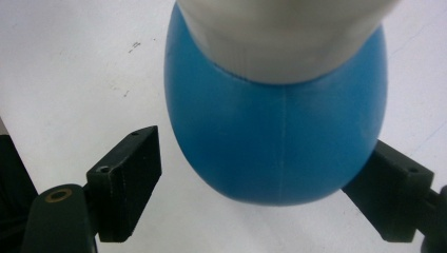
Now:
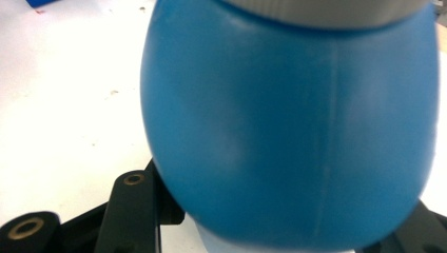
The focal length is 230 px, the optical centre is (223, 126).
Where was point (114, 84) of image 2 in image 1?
[135, 36]
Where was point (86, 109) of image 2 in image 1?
[114, 62]
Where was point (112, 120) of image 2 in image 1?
[138, 72]
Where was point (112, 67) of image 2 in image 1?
[131, 19]
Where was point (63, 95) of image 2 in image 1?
[92, 50]
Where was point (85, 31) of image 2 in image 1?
out of view
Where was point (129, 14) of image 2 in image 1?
out of view
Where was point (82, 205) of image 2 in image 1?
hidden
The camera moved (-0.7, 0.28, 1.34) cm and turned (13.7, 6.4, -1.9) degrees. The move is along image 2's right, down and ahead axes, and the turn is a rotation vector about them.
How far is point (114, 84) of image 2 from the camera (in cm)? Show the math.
Match in image 1: (135, 36)
Lens distortion: small
Without the rotation = (135, 36) rotated by (-13.7, -6.4, 1.9) degrees = (113, 89)
Parallax in y = 89 − 84 = 5 px, too small to triangulate
Depth by eye ≈ 24.7 cm
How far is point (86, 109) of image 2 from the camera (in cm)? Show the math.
Match in image 1: (114, 62)
Lens distortion: small
Without the rotation = (114, 62) rotated by (-13.7, -6.4, 1.9) degrees = (87, 113)
Parallax in y = 113 − 109 = 4 px, too small to triangulate
Depth by eye ≈ 23.2 cm
